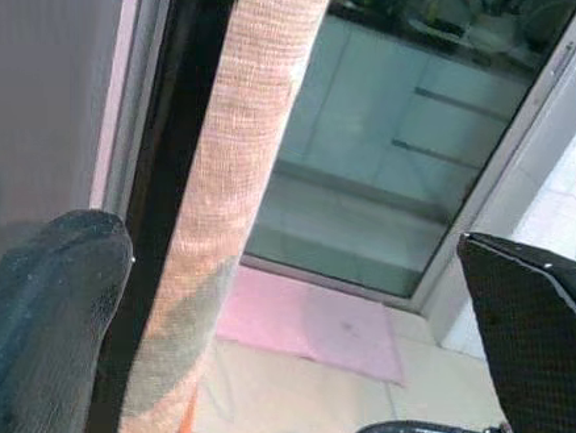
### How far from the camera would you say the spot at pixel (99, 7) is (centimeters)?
9.8 cm

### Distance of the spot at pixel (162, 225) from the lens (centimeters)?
11.4 cm

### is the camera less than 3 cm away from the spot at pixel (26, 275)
No

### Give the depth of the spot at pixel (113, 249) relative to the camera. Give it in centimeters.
9.7 cm

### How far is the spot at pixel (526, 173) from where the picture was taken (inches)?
49.6 in

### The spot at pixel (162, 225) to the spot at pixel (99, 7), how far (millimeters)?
46 mm

